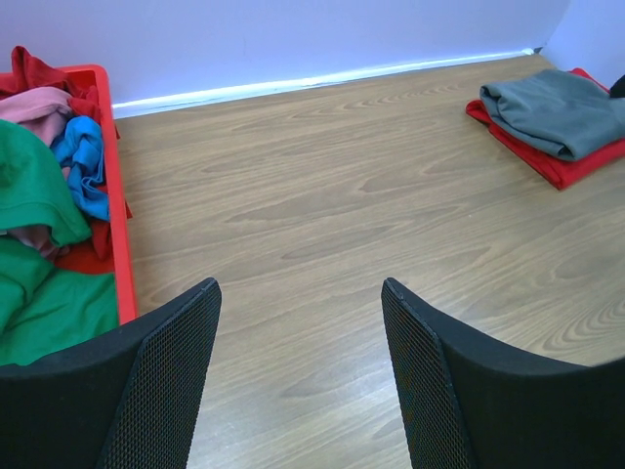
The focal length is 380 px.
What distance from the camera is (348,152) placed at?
575mm

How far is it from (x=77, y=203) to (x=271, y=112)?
32.1cm

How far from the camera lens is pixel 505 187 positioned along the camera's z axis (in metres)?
0.571

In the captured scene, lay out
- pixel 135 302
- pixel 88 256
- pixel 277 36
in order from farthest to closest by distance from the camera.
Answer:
pixel 277 36 → pixel 88 256 → pixel 135 302

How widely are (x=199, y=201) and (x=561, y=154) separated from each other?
0.522 metres

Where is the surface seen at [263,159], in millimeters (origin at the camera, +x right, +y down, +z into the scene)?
(-74, -114, 549)

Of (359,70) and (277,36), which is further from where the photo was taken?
(359,70)

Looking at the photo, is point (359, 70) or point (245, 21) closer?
point (245, 21)

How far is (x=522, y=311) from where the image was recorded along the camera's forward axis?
454mm

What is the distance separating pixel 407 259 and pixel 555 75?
1.625ft

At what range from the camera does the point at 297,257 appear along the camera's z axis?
18.27 inches

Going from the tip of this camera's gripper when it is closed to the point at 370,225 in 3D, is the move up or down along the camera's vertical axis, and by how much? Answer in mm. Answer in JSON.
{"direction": "up", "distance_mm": 37}

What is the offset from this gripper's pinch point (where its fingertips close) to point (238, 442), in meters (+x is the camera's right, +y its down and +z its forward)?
(-0.063, 0.167, 0.198)

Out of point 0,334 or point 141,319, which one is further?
point 0,334

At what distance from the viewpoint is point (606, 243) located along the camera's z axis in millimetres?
527

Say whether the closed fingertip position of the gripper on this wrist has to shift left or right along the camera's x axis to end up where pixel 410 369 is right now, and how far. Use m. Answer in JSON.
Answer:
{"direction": "right", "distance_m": 0.033}

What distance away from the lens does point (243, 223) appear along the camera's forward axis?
48.4 centimetres

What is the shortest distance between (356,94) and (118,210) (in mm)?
447

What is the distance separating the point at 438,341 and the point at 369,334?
0.345m

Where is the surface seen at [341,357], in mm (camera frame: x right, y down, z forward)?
(28, 124, 401)

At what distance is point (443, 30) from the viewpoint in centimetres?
70.8

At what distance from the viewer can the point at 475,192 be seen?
55.6cm

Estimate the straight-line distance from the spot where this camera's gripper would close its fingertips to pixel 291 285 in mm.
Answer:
296

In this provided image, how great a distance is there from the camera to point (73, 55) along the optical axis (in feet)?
1.676

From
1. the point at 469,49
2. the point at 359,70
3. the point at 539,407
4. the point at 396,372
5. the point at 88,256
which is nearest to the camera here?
the point at 539,407

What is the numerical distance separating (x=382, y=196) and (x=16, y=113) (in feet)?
1.398

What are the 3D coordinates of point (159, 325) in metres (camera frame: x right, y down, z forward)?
(-0.039, 0.022, 0.096)
